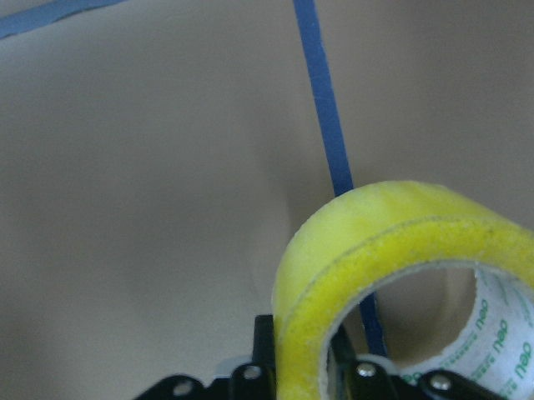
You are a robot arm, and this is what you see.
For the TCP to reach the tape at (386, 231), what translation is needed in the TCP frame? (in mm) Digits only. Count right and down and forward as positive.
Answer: [25, -52, -34]
